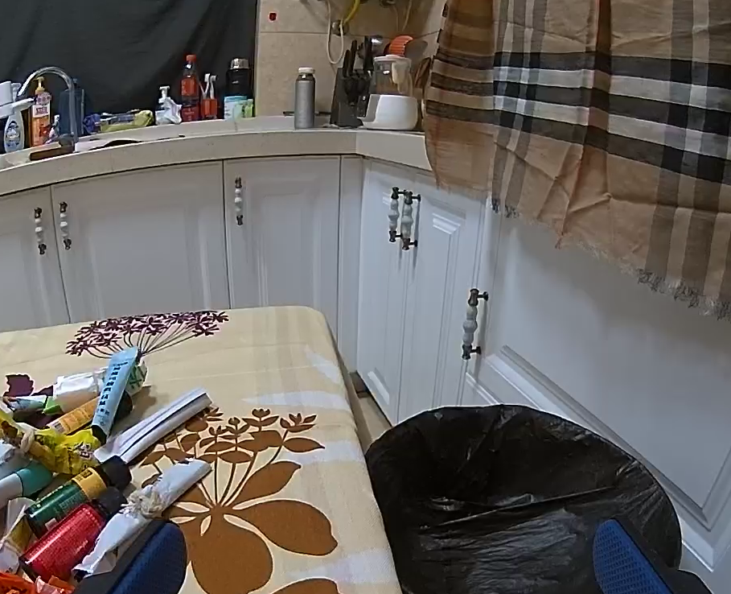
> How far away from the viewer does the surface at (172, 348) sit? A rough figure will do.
Around 43 centimetres.
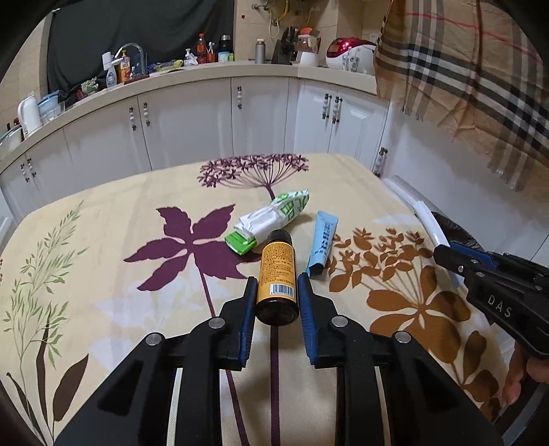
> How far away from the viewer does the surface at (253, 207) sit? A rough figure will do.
Around 23 centimetres.
